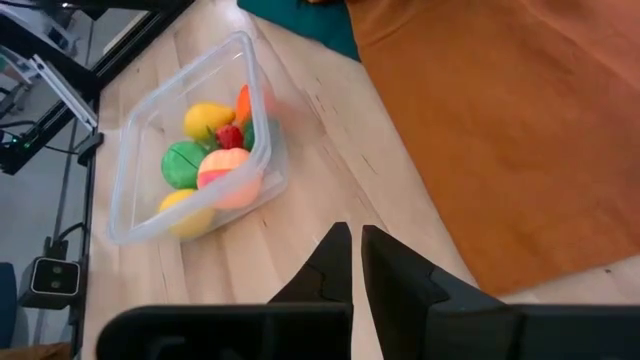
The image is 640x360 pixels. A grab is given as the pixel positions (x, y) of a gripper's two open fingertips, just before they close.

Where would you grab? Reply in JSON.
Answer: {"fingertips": [[252, 132], [302, 108]]}

